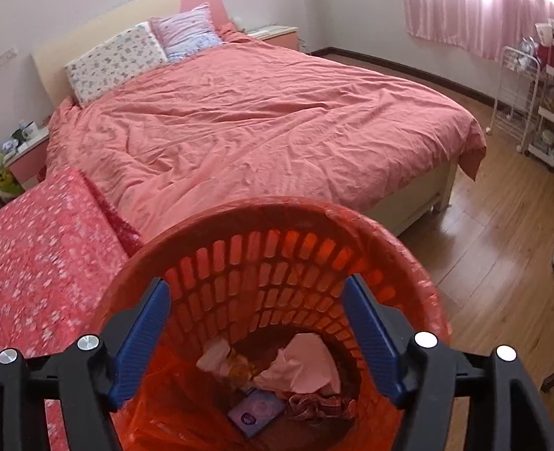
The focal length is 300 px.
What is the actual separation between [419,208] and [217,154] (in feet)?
2.36

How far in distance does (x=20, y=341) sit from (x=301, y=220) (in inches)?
11.56

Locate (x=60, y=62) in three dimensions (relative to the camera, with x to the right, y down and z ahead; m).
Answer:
(-1.424, -1.059, 1.399)

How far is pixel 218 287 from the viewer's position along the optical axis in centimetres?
33.0

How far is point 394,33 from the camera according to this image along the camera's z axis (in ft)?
6.41

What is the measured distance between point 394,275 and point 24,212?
0.48 m

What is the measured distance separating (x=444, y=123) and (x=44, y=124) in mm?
2316

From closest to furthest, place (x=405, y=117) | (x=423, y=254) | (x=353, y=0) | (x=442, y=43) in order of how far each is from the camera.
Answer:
1. (x=405, y=117)
2. (x=423, y=254)
3. (x=442, y=43)
4. (x=353, y=0)

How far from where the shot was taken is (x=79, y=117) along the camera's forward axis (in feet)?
4.37

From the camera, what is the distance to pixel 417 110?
804 mm

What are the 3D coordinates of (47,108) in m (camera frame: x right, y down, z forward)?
(-1.632, -0.808, 1.570)

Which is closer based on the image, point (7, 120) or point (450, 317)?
point (450, 317)

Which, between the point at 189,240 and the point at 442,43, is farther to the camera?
the point at 442,43

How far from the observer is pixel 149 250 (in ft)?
0.85

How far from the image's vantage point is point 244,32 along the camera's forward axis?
2031 millimetres

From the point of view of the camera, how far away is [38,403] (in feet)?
0.18

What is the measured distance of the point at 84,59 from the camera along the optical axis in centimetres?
142.2

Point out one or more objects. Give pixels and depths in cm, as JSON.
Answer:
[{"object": "orange slatted bin", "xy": [273, 238], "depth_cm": 29.8}, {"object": "bed", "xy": [259, 129], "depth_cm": 86.0}, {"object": "purple card", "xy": [256, 413], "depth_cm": 34.7}]
